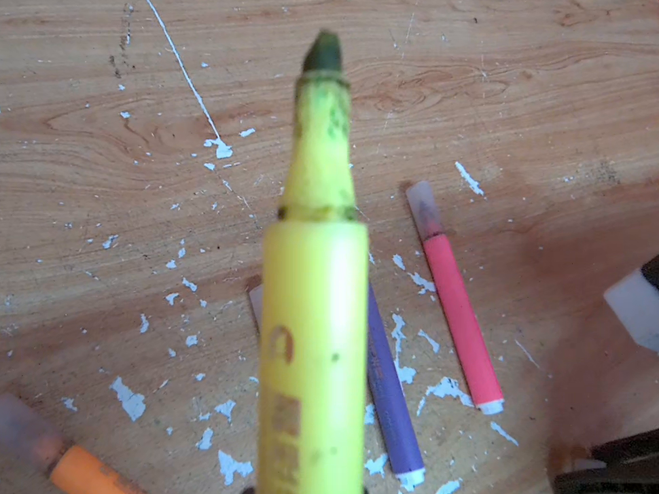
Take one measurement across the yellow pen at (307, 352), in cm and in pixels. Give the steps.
Physical size ~ 1.4 cm
Endpoints: (259, 352), (365, 354)
Apparent size = sqrt((365 - 259)**2 + (354 - 352)**2) = 106 px
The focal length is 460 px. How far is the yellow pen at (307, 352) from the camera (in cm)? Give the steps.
Depth = focal length * physical size / apparent size = 460 * 1.4 / 106 = 6.1 cm
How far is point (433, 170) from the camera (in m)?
0.316
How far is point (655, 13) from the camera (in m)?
0.497
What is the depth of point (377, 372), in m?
0.238
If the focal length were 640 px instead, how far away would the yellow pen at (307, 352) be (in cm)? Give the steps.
Depth = focal length * physical size / apparent size = 640 * 1.4 / 106 = 8.5 cm
